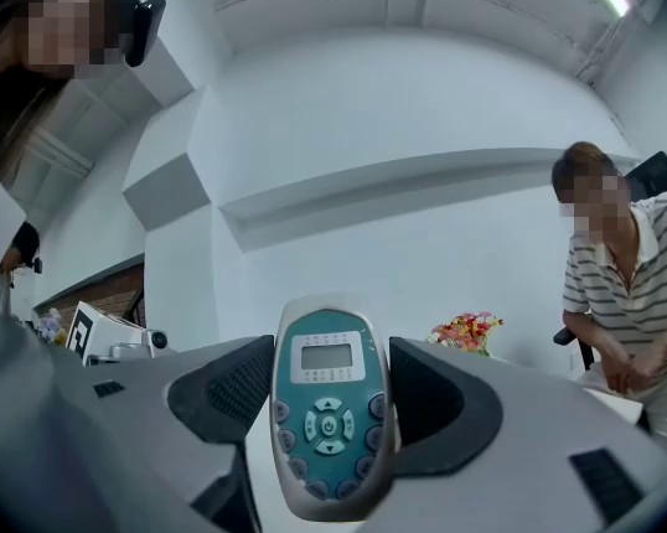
Question: Estimate how far from the lens the spot at (172, 320) is. Use a full sentence.
Answer: The spot at (172, 320) lies at roughly 55.0 cm from the camera.

Question: Find a white remote control and give the pixel. Don't guess: give "n/a" if it isn't shown.
Answer: (329, 409)

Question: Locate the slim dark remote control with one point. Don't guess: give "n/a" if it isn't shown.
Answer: n/a

